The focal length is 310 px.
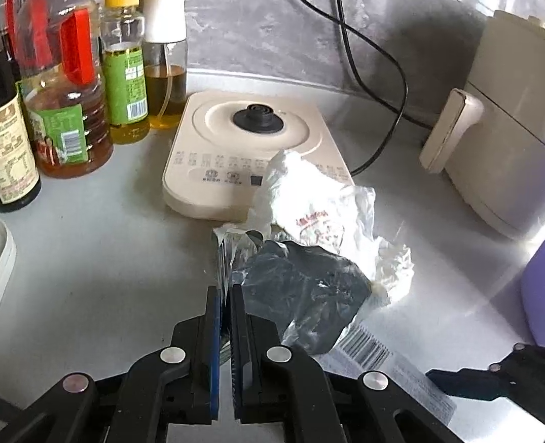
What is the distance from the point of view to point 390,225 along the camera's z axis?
11.64 inches

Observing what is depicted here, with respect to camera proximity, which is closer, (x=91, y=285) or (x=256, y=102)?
(x=91, y=285)

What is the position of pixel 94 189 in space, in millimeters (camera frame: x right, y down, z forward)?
(-163, -30, 253)

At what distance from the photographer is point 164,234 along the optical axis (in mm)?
233

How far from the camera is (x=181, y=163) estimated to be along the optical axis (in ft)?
0.840

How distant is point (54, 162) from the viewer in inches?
9.29

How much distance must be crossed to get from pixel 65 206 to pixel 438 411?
32.8cm

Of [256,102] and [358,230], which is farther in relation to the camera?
[256,102]

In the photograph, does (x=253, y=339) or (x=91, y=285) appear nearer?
(x=253, y=339)

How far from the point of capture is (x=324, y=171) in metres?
0.288

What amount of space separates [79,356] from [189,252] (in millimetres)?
111

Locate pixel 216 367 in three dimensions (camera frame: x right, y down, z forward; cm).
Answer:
(-1.4, 3.9, 7.6)

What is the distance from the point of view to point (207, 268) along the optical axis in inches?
8.64

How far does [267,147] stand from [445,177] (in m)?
0.273

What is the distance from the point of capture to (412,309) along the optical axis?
8.98 inches

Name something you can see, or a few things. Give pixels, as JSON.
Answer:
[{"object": "cream air fryer", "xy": [526, 120]}]

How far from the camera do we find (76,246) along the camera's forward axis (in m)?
0.204

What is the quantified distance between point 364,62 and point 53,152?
15.76 inches
